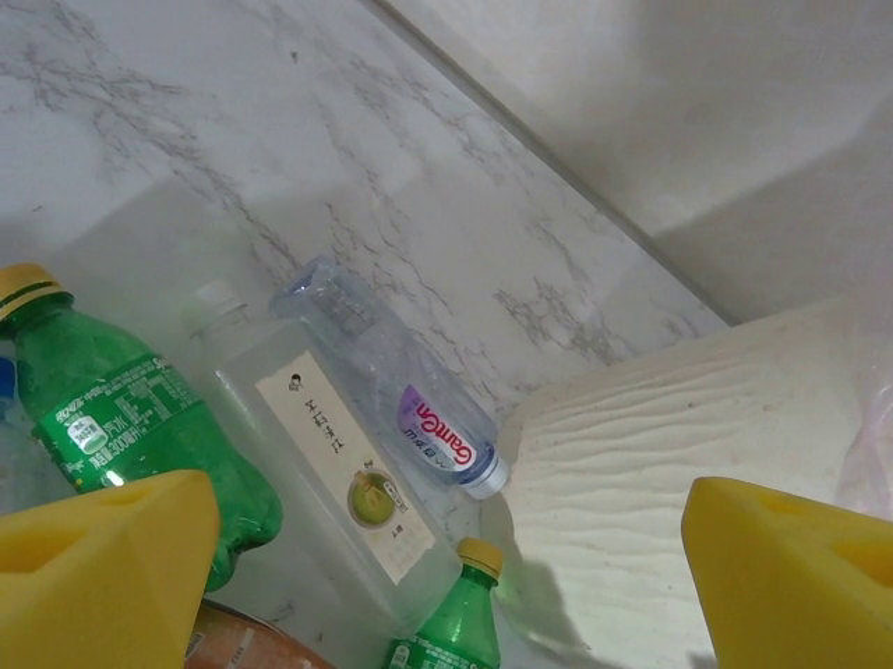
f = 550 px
In the tool frame, what's the up/down move from the current aim to the yellow cap @ (x=482, y=556), in centimetres? -> 20.7 down
Quick one: lateral offset from the jaws to the yellow cap @ (x=482, y=556), in centimetres? -> 1.9 to the right
Along the approach direction, how far must the gripper still advance to reach the yellow cap @ (x=482, y=556), in centimetres? Leave out the unit. -> 15.1
